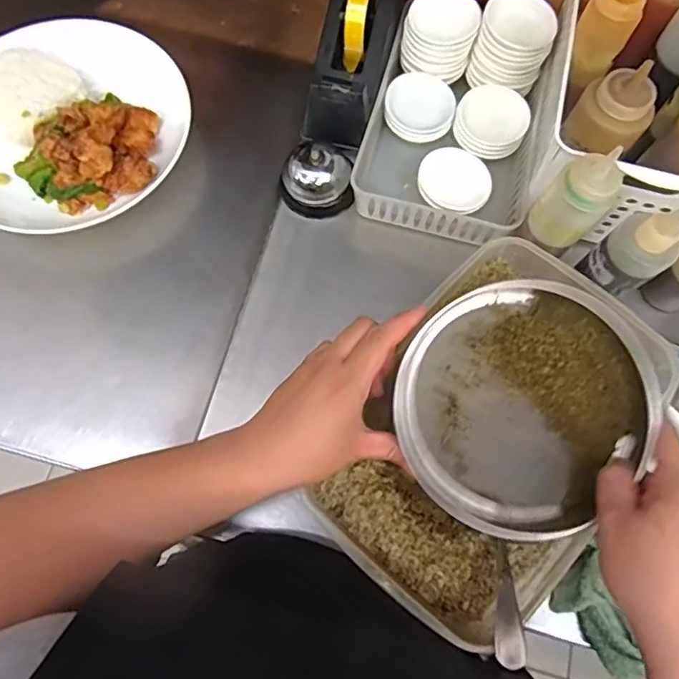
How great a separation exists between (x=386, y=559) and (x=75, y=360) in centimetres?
33.4

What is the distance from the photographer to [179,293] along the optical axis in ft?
1.798

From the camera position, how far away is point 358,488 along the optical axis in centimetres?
44.1

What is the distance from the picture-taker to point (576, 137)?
445 mm

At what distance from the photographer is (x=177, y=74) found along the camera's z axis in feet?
1.869

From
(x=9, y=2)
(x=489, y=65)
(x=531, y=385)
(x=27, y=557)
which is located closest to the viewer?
(x=27, y=557)

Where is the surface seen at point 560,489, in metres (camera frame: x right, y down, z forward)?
(0.157, 0.105, 0.405)

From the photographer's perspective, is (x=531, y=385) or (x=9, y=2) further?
(x=9, y=2)

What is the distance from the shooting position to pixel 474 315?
16.60 inches

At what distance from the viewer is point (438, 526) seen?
1.414 feet

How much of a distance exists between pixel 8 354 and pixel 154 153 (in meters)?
0.244

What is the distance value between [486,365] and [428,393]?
48 mm

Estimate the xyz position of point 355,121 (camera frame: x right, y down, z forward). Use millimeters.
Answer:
(17, -229, 569)

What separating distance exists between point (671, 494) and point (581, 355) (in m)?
0.108

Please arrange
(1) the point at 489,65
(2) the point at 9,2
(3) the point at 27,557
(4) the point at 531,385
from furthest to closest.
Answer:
1. (2) the point at 9,2
2. (1) the point at 489,65
3. (4) the point at 531,385
4. (3) the point at 27,557

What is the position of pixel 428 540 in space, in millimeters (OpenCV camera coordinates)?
(66, 148, 428)

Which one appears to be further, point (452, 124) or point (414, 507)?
point (452, 124)

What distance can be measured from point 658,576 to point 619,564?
20 mm

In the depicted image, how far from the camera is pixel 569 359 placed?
402 mm

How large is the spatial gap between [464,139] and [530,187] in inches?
4.08

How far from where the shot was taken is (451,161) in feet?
1.804

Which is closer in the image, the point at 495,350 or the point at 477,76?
the point at 495,350

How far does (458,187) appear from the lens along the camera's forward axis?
1.803ft
